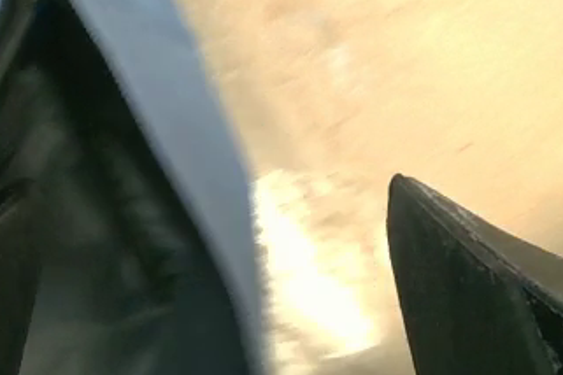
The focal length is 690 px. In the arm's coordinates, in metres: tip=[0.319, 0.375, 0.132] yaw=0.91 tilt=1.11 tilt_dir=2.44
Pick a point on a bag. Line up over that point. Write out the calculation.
Bag: at (71, 242)
Spot straight below the gripper: (188, 225)
Gap right in the picture: about -0.041 m
Gap up in the picture: about -0.007 m
Picture right, in the arm's axes = (cos(yaw), sin(yaw)) = (cos(0.91), sin(0.91)) = (0.614, 0.790)
Picture up, in the arm's axes = (-sin(yaw), cos(yaw)) = (-0.790, 0.614)
Move = gap right * picture right + gap up * picture up = -0.041 * (0.614, 0.790) + (-0.007) * (-0.790, 0.614) = (-0.020, -0.037) m
New position = tip + move = (0.319, 0.375) + (-0.020, -0.037) = (0.299, 0.338) m
Length of the move = sqrt((-0.020)^2 + (-0.037)^2) = 0.042 m
Lined up before moving (within 0.02 m)? 0.042 >= 0.02, so no
